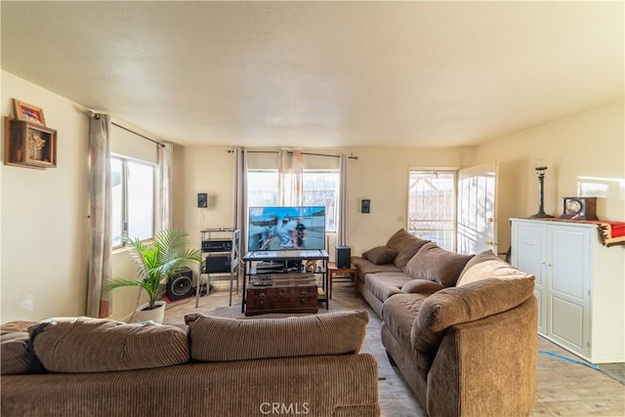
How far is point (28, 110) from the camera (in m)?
1.925
